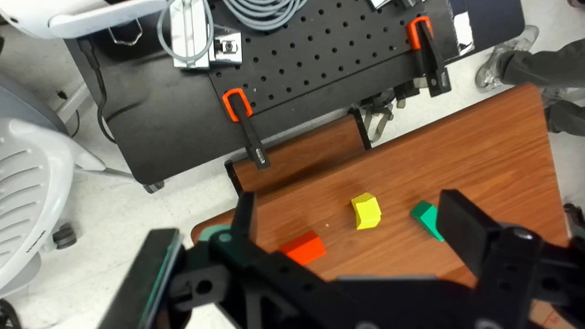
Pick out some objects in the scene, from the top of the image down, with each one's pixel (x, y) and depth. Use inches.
1. silver metal bracket: [190, 29], 15.5 in
2. silver metal bracket: [129, 34], 16.1 in
3. orange black clamp: [430, 62], 18.5 in
4. gray shoe: [488, 77], 53.8 in
5. gray shoe: [550, 96], 54.1 in
6. orange black clamp: [235, 102], 17.3 in
7. white plastic chair: [38, 164], 23.9 in
8. yellow block: [367, 209], 19.0 in
9. red block: [308, 247], 19.1 in

